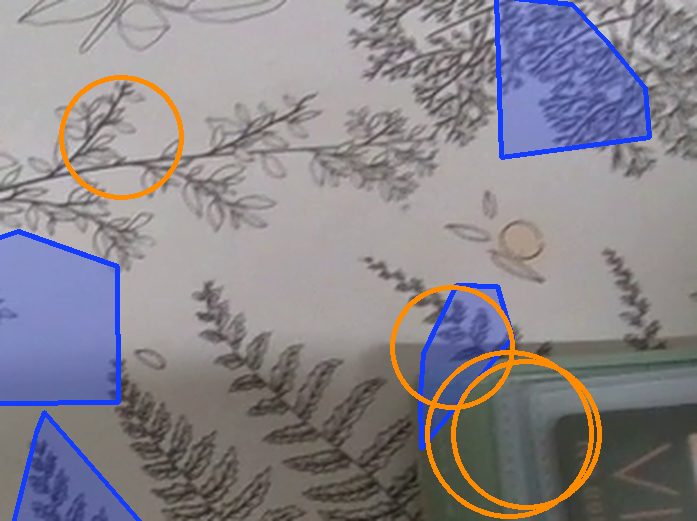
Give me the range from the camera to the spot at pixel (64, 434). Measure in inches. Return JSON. {"result_in": 5.3}
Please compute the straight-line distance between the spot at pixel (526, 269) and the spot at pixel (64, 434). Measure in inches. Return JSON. {"result_in": 3.3}
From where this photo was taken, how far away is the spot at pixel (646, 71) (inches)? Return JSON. {"result_in": 6.9}
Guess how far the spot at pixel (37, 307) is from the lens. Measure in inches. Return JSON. {"result_in": 5.6}
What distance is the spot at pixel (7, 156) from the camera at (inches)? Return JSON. {"result_in": 5.9}
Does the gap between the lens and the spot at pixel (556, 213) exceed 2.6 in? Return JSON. {"result": true}
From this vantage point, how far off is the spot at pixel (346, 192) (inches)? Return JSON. {"result_in": 6.2}
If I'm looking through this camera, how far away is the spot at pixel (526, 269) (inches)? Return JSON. {"result_in": 6.2}
